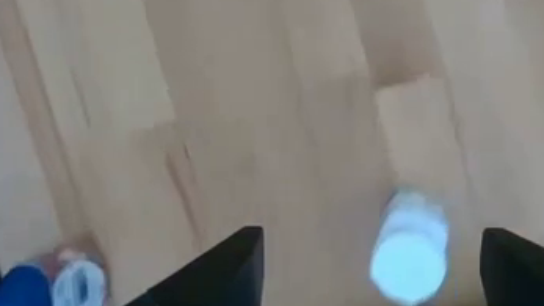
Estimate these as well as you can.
Input: What distance is the point at column 284, row 206 from the camera at in millimetres?
Output: 354
Input: The point at column 395, row 142 or the white bottle @ column 411, row 250, which one's closer?
Output: white bottle @ column 411, row 250
Input: Can you tell how far the point at column 337, row 236 is from the camera in millimetres?
Output: 346
Input: How far apart are the point at column 395, row 142 and the point at column 85, row 220 in real space, point to point in millimetres?
Output: 237
Input: Find the depth of the point at column 35, row 35. Measure in millimetres.
Output: 387
Input: How far away from the viewer does the point at column 286, row 120 sit in millimetres?
Output: 346
